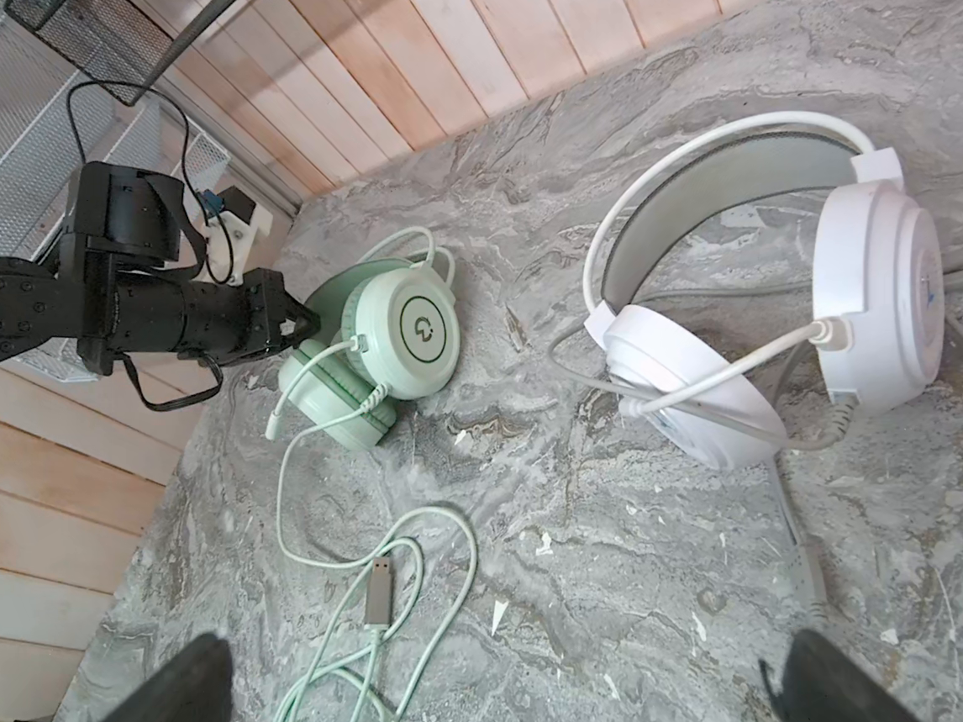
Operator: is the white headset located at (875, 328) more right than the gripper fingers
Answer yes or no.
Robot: yes
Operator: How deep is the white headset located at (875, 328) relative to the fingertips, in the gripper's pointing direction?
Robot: In the gripper's forward direction, the gap from the tips to the white headset located at (875, 328) measures 5.3 in.
